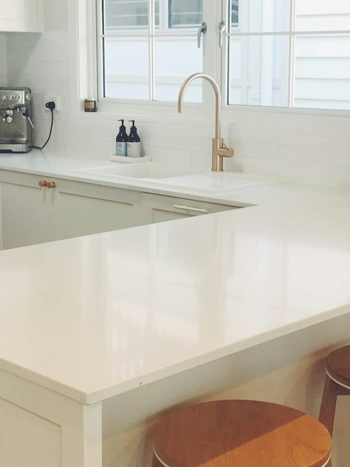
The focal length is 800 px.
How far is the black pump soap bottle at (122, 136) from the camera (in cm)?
418.8
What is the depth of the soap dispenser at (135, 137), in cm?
416.0
